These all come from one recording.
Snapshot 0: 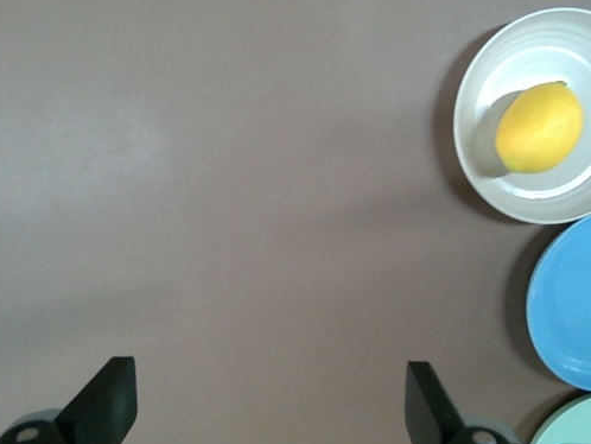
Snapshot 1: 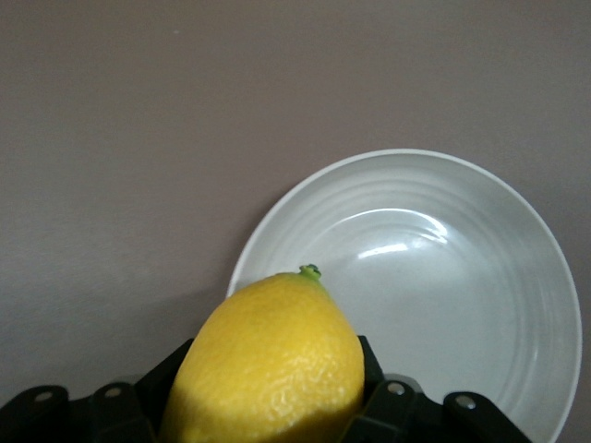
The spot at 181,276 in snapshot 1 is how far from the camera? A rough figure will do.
The spot at 181,276 in snapshot 1 has a depth from the camera of 8 inches.

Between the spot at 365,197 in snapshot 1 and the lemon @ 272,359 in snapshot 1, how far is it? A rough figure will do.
The lemon @ 272,359 in snapshot 1 and the spot at 365,197 in snapshot 1 are 5 inches apart.

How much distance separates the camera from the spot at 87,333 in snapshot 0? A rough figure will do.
In camera coordinates, the spot at 87,333 in snapshot 0 has a depth of 18 inches.

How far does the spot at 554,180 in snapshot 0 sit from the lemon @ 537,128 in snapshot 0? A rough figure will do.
Taking depth into account, the lemon @ 537,128 in snapshot 0 and the spot at 554,180 in snapshot 0 are 4 inches apart.

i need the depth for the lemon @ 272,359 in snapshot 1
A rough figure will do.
The image puts the lemon @ 272,359 in snapshot 1 at a depth of 4 inches.

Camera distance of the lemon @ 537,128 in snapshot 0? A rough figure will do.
Relative to the camera, the lemon @ 537,128 in snapshot 0 sits at a depth of 15 inches.

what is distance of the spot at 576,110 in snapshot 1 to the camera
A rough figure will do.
By my estimate, the spot at 576,110 in snapshot 1 is 10 inches from the camera.

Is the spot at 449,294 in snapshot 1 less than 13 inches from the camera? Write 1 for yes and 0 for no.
1

